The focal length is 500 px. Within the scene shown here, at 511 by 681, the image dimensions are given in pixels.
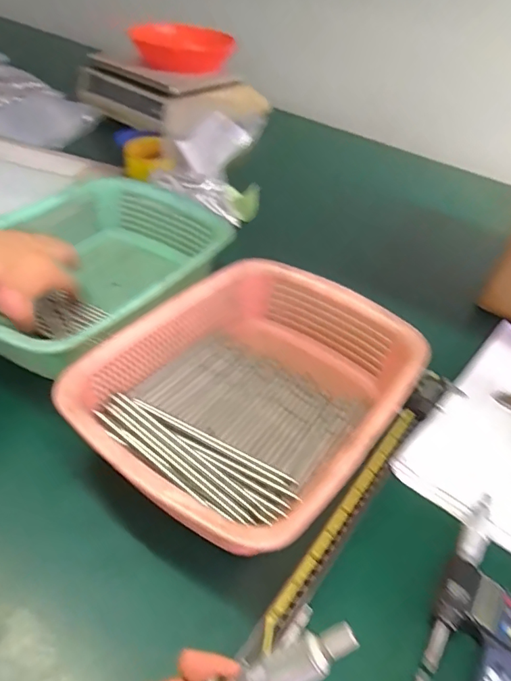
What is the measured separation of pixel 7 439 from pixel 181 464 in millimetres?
167

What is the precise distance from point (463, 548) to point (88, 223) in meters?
0.553

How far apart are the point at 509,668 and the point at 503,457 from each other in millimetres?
191

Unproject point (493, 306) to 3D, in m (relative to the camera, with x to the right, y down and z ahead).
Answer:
(0.296, -0.043, 0.634)

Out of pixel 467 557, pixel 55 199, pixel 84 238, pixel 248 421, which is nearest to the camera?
pixel 467 557

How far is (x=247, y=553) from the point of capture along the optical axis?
36.5 cm

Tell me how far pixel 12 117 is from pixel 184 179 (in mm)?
401

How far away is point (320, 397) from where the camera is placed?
1.602 ft

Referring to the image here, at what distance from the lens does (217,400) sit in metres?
0.473

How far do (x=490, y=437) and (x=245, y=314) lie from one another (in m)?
0.280

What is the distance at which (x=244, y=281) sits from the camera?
546 millimetres

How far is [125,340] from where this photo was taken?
441 mm

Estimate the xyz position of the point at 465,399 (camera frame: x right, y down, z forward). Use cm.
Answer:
(21.9, 6.2, 52.9)

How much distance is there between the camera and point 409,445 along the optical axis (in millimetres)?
474

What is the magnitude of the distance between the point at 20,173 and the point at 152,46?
1.203ft

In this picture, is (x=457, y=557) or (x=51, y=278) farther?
(x=51, y=278)

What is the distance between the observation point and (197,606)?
0.343 meters

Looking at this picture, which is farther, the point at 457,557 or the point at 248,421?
the point at 248,421

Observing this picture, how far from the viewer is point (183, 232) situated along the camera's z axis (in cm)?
64.5

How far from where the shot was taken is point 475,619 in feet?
1.131

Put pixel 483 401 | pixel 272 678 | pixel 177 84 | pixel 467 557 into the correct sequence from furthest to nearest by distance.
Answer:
pixel 177 84 → pixel 483 401 → pixel 467 557 → pixel 272 678

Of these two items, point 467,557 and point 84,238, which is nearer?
point 467,557

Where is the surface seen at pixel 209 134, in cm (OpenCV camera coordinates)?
(-7.5, -33.0, 80.1)
